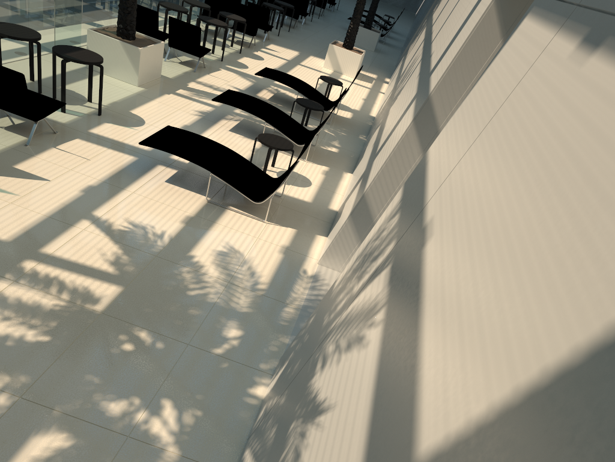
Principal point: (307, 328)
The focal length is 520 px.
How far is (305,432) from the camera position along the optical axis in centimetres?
249

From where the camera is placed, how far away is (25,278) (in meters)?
4.72

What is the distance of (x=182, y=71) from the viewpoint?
11.0 metres

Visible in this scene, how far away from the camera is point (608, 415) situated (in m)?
0.81

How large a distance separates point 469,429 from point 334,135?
10346 millimetres

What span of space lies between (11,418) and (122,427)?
2.39 feet

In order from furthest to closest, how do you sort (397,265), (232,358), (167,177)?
(167,177), (232,358), (397,265)

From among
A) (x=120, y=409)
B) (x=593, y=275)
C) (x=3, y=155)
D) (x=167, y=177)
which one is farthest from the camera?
(x=167, y=177)

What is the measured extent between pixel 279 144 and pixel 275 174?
53 centimetres

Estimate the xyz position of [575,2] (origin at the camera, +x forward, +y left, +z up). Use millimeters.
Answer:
(2199, -1124, 1369)

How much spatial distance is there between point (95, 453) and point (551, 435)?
3326 millimetres

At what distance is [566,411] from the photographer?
0.91 metres

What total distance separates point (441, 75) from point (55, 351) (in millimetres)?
4322

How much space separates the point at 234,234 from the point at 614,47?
5174mm

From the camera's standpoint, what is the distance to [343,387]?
7.53 feet

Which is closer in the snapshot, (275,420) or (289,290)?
(275,420)

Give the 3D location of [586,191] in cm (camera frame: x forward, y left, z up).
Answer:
(125, -67, 33)

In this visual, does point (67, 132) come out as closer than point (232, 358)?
No

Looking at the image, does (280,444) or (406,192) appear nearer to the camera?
(280,444)

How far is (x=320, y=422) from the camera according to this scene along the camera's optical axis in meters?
2.34

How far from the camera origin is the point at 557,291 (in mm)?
1137

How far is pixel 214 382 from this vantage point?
14.4 ft

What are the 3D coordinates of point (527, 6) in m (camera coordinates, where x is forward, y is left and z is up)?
(4.59, -1.92, 2.82)
